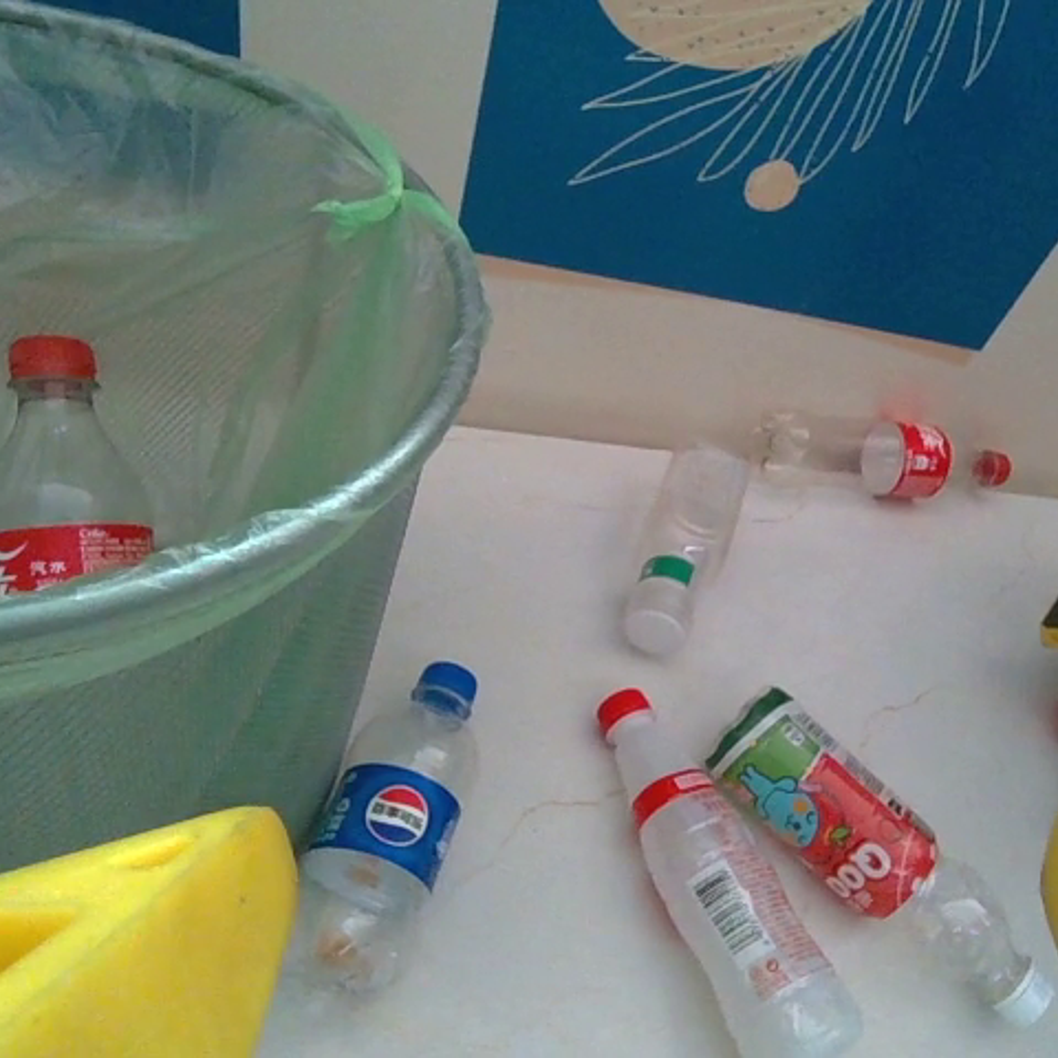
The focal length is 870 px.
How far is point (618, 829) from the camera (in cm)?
46.4
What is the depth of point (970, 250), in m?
0.618
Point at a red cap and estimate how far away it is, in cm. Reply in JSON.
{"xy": [38, 353], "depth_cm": 35.1}
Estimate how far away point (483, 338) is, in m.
0.255
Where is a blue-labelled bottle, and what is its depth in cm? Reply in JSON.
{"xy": [371, 865], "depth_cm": 35.7}
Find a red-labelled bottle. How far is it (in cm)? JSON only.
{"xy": [62, 516], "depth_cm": 34.1}
